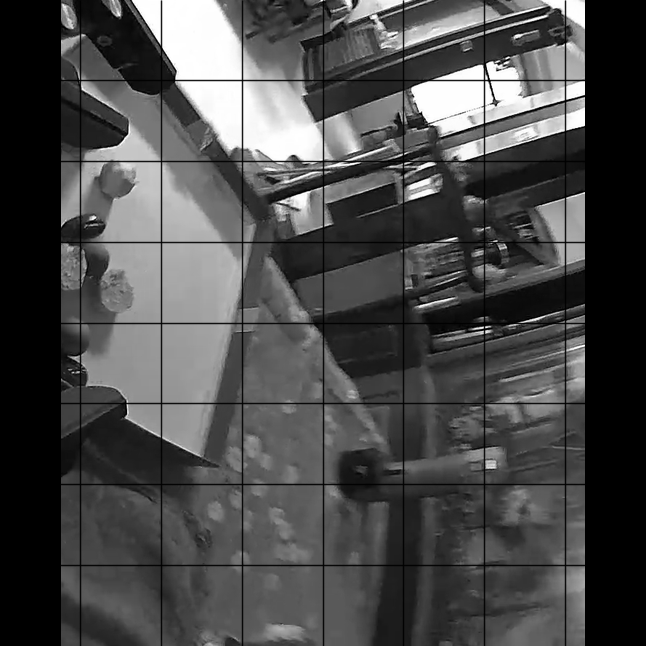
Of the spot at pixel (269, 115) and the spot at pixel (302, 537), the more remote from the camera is the spot at pixel (269, 115).
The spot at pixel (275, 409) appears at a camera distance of 1.6 ft.
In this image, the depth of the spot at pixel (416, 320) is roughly 5.4 ft.
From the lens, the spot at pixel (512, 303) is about 5.6 ft away.
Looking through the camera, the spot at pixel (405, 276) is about 5.4 ft away.
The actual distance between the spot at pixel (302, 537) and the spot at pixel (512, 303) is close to 4.8 ft.
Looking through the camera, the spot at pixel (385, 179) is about 7.3 ft away.
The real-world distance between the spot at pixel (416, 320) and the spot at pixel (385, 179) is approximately 3.0 ft.
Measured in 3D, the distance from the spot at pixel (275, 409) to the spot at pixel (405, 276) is 4.1 ft.
